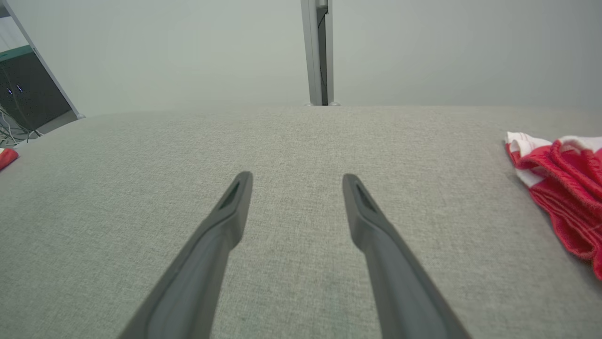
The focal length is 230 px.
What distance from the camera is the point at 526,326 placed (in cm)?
11.7

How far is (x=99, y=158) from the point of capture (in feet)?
1.046

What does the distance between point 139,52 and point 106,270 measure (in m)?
0.771

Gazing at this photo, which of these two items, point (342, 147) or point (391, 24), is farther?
point (391, 24)

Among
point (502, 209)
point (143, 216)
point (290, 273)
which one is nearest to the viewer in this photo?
point (290, 273)

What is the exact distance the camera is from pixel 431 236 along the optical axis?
164 mm

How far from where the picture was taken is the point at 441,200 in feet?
0.619

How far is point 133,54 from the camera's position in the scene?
2.333 ft

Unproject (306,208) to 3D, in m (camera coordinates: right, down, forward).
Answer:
(0.005, 0.035, 0.198)

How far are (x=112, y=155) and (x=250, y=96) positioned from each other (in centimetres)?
46.2

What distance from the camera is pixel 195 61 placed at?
2.252 feet

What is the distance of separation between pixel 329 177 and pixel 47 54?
1.149 meters

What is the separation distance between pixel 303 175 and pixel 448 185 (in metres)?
0.132

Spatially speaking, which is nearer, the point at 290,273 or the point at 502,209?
the point at 290,273

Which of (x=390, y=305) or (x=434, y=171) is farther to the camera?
(x=434, y=171)

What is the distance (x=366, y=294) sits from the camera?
0.459 ft

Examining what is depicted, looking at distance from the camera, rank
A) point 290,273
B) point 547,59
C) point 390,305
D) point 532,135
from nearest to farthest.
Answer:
point 390,305, point 290,273, point 532,135, point 547,59

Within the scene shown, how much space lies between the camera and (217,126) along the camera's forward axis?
0.356 meters

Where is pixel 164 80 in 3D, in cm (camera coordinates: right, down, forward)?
(-44.5, -28.3, 74.6)

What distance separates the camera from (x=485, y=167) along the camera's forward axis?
0.708ft

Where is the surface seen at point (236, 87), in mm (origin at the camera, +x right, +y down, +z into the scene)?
(-195, -245, 710)

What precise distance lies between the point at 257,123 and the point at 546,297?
13.28 inches

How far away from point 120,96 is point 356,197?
1035 millimetres
